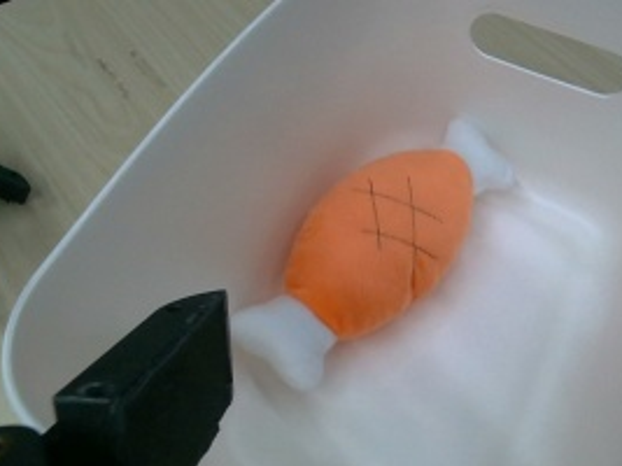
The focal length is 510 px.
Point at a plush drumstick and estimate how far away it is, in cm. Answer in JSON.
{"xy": [378, 238], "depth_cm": 25.3}
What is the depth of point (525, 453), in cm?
25.9
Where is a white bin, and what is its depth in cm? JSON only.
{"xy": [469, 448], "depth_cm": 25.9}
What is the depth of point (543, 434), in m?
0.263
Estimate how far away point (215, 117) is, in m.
0.188
